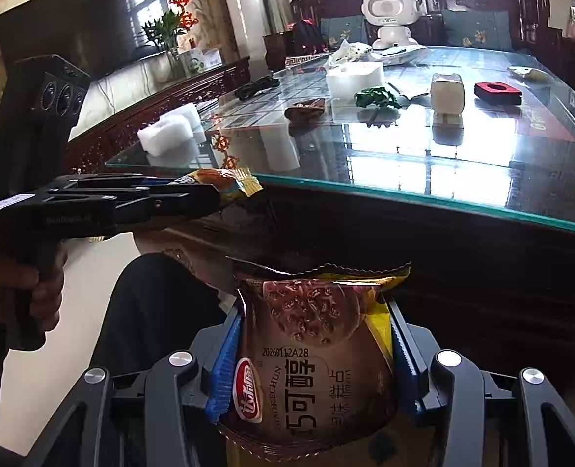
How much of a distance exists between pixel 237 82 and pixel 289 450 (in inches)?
94.91

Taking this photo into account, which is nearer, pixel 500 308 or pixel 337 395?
pixel 337 395

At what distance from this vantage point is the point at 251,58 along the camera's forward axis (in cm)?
239.3

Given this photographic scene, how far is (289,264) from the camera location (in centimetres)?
42.2

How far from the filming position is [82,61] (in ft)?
4.970

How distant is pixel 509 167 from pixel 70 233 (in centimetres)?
35.8

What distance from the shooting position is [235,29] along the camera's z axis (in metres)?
2.388

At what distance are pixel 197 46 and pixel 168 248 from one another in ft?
8.287

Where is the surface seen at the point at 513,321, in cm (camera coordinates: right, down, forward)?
(24.7, 10.1, 25.5)

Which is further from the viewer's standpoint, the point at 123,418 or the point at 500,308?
the point at 500,308

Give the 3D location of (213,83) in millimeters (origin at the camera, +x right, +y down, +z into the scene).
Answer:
(-547, -1061, 1923)

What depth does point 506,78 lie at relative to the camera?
519 millimetres

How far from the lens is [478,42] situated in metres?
1.515

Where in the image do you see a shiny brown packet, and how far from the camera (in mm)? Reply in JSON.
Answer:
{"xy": [313, 368], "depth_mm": 87}

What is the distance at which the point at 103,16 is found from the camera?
4.883 ft

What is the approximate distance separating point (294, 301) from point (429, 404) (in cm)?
5.5

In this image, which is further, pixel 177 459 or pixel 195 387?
pixel 195 387

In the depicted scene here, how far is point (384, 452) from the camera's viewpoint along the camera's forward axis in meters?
0.449
